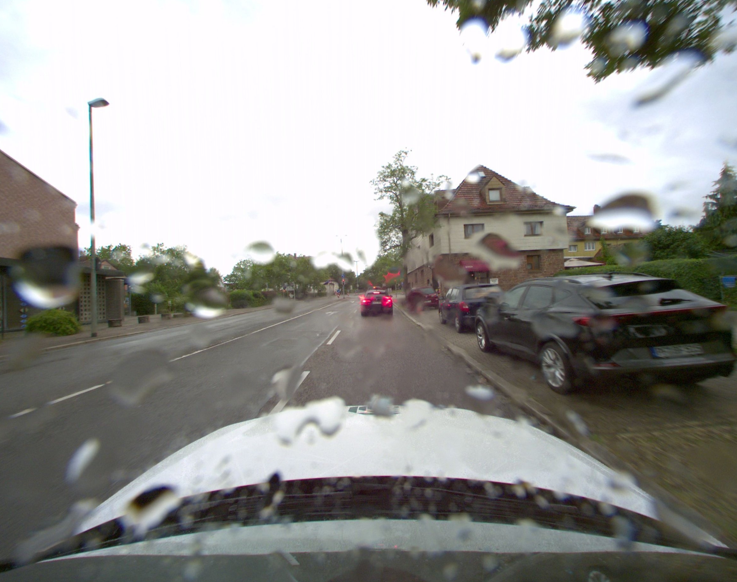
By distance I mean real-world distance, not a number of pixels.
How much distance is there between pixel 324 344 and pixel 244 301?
2912 cm

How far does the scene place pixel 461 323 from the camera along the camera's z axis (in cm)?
920

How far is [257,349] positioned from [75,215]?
95.1 ft

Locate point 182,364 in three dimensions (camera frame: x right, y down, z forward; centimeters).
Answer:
(-389, 151, 648)

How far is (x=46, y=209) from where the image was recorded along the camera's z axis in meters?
23.5

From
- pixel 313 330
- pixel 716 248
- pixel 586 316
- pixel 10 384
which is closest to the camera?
pixel 586 316

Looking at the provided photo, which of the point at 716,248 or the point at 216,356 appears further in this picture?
the point at 716,248

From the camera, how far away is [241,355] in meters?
7.24

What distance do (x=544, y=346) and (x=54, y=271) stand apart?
91.9 feet

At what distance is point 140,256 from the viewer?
68.0 meters

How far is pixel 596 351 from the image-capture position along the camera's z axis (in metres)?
3.47

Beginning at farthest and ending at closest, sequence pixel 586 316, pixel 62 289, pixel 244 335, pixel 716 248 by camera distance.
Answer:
pixel 716 248 → pixel 62 289 → pixel 244 335 → pixel 586 316

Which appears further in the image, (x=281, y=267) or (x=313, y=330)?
(x=281, y=267)

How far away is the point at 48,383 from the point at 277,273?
239 feet

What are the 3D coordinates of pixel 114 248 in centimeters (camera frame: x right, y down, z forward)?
(-5785, -946, 7026)

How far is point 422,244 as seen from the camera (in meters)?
30.3

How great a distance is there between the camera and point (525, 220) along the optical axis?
2331 cm

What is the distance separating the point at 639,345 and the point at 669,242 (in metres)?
24.5

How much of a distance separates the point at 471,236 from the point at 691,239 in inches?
552

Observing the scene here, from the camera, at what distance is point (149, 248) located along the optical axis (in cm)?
6701

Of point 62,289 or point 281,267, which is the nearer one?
point 62,289

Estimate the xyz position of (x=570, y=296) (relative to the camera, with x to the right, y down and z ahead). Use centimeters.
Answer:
(247, 6, 375)

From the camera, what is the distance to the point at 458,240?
23245 mm
